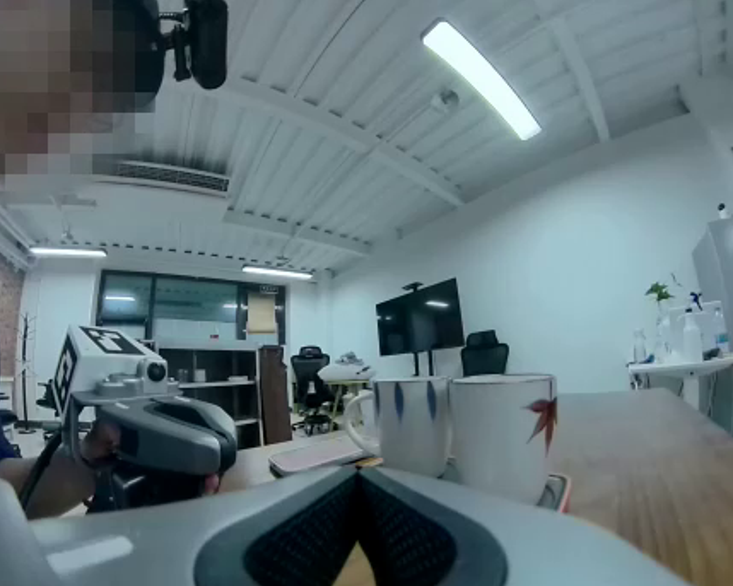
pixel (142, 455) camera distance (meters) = 0.1
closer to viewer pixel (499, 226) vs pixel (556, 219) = pixel (556, 219)
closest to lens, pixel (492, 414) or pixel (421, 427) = pixel (492, 414)
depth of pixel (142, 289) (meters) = 3.9
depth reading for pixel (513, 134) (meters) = 2.3
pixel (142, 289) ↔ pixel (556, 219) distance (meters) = 6.2
